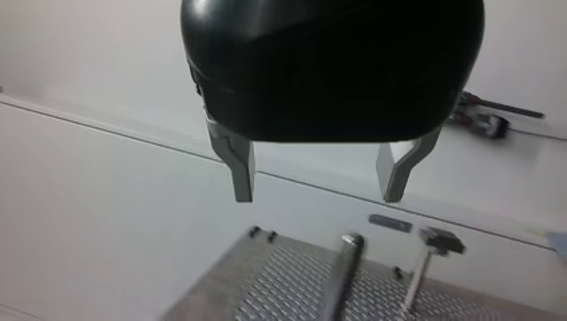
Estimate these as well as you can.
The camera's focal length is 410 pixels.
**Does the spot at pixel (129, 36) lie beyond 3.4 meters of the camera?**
No

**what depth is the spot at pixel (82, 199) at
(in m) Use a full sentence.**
The picture puts the spot at pixel (82, 199) at a depth of 1.24 meters.

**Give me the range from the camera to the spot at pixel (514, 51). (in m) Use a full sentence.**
The picture puts the spot at pixel (514, 51) at a depth of 1.23 meters.

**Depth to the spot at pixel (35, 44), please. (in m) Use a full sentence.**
The distance between the lens and the spot at pixel (35, 44) is 1.43 meters.

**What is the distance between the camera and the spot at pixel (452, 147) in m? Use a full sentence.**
In camera coordinates, the spot at pixel (452, 147) has a depth of 1.31 meters.

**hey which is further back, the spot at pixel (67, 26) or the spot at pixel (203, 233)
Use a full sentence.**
For the spot at pixel (67, 26) versus the spot at pixel (203, 233), the deeper object is the spot at pixel (67, 26).

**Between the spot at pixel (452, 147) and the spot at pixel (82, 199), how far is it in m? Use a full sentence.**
The spot at pixel (82, 199) and the spot at pixel (452, 147) are 1.17 meters apart.

